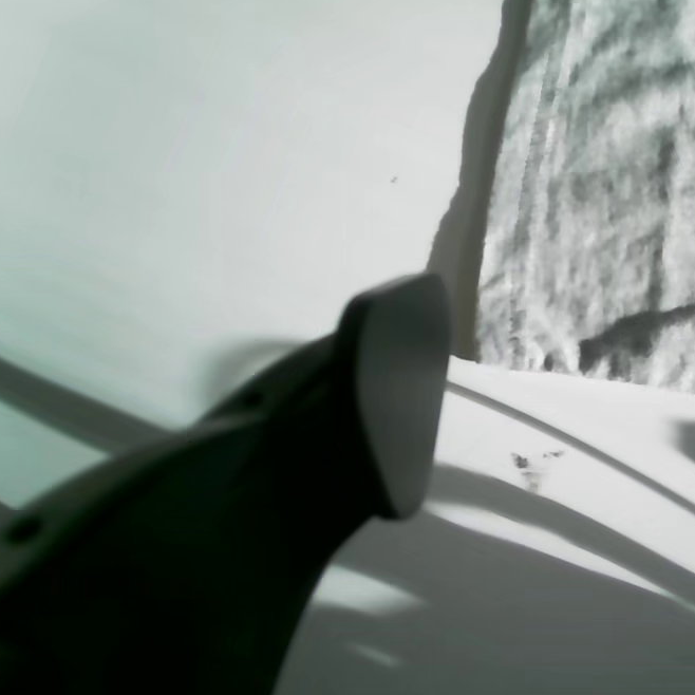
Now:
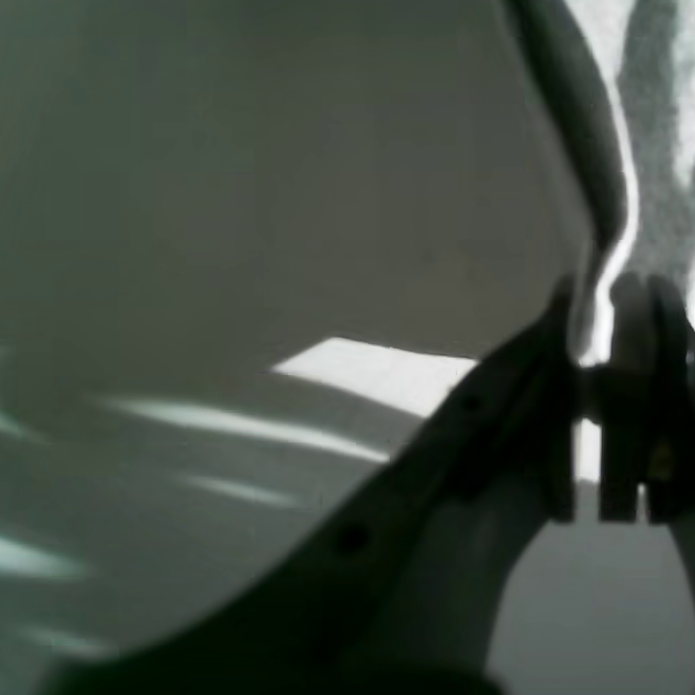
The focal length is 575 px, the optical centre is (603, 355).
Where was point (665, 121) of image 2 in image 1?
[657, 249]
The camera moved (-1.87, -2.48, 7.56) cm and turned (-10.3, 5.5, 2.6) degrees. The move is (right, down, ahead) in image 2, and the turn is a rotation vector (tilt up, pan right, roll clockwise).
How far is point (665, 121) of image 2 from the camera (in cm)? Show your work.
Match in image 1: (657, 249)
Lens distortion: small
Corrected for the turn = (657, 249) rotated by (10.3, -5.5, -2.6) degrees = (595, 137)
Disparity in x = 595 - 665 = -70 px
Pixels from centre = 595 - 603 = -8 px
Depth = (focal length * move right - pixels from centre * move ahead) / disparity = (575 * (-1.87) - (-8) * 7.56) / (-70) = (-1075.25 - (-60.48)) / (-70) = -1014.77 / (-70) = 14.5 cm
